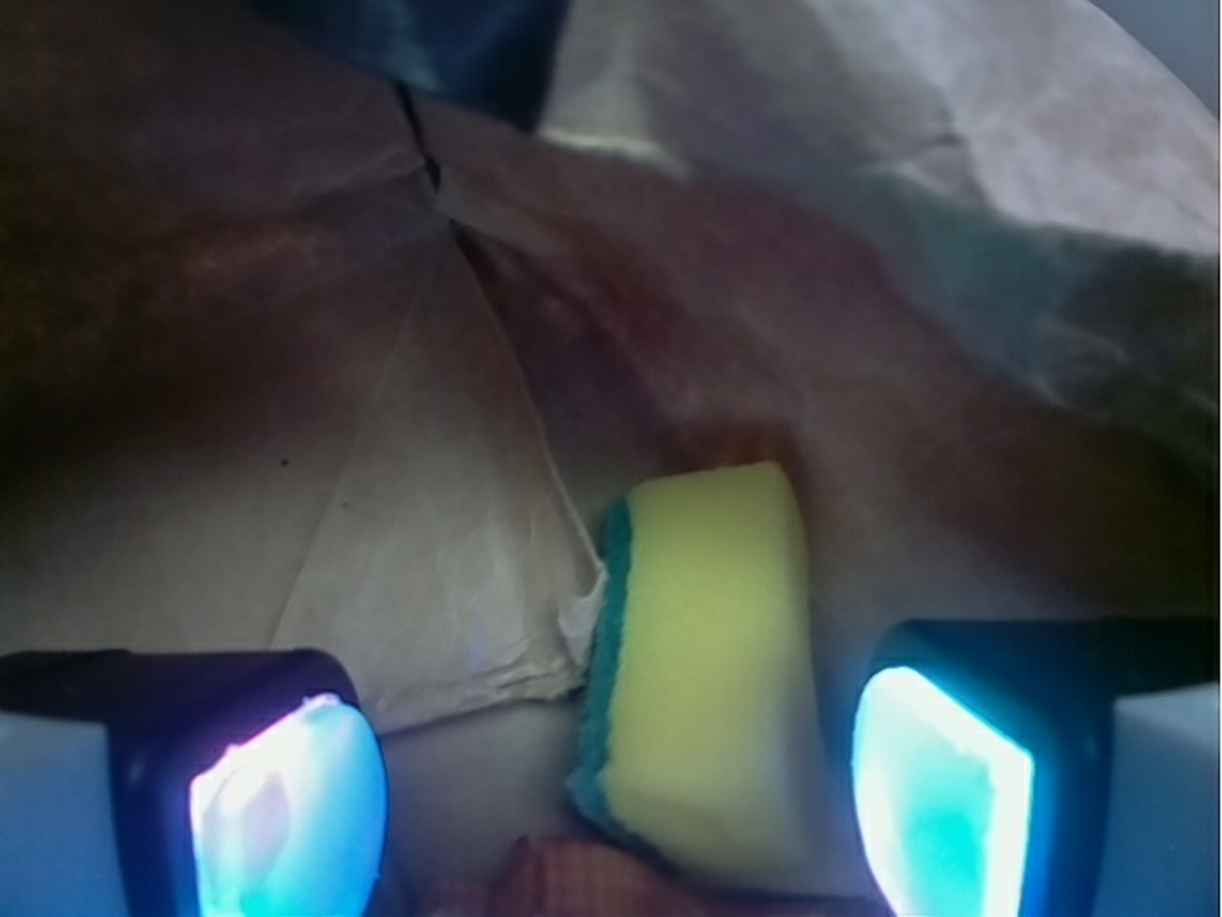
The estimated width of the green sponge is 3.1 cm.
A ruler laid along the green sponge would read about 5.8 cm.
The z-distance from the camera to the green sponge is 8.5 cm.
